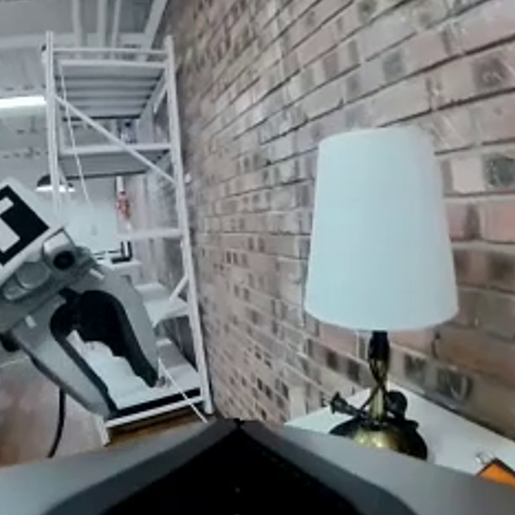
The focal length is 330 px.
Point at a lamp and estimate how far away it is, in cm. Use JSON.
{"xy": [384, 260], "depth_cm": 30.4}
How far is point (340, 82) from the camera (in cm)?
63.0
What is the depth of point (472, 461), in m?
0.354
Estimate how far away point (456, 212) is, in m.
0.437
